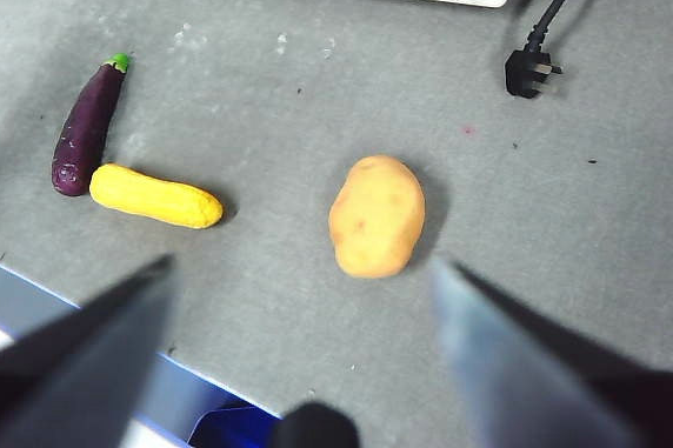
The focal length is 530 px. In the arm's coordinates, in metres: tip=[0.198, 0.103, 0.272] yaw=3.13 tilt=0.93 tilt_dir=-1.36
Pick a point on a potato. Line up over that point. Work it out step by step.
Potato: pixel (375, 219)
Where the gripper would land: (410, 397)
Error right in the image ≈ -0.007 m
Error up in the image ≈ 0.104 m
Image right, in the arm's axes = (cos(yaw), sin(yaw)) = (cos(3.13), sin(3.13)) = (-1.000, 0.012)
Image up, in the arm's axes = (-sin(yaw), cos(yaw)) = (-0.012, -1.000)
Move = error right × image right + error up × image up = -0.007 × (-1.000, 0.012) + 0.104 × (-0.012, -1.000) = (0.006, -0.104) m
Target = tip + move = (0.198, 0.103) + (0.006, -0.104) = (0.204, -0.001) m
Distance to move = √(0.006² + (-0.104)²) = 0.104 m
Lined up before moving (within 0.02 m)? 0.104 ≥ 0.02, so no
